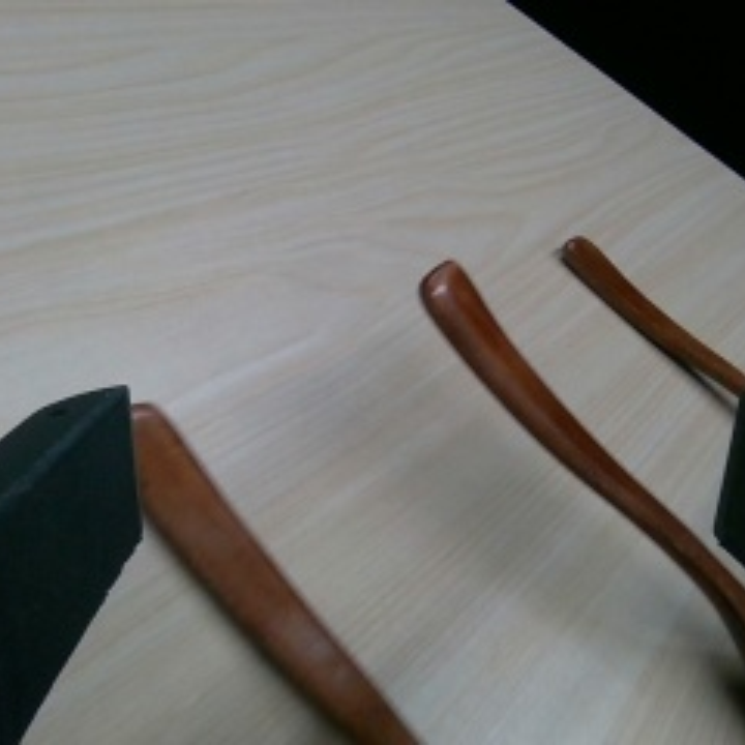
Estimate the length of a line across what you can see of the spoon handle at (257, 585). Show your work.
Actual size: about 1.3 cm
Edges: (227, 609), (279, 569)
Size in the image = sqrt((279 - 227)^2 + (609 - 569)^2) = 66 px
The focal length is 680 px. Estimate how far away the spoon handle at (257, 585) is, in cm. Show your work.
Distance from the camera = focal length * actual size / size in the image = 680 * 1.3 / 66 = 13.4 cm
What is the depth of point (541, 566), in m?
0.172
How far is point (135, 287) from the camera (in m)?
0.183
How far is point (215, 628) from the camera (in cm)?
13.4
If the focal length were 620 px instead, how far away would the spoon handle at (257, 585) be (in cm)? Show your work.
Distance from the camera = focal length * actual size / size in the image = 620 * 1.3 / 66 = 12.2 cm
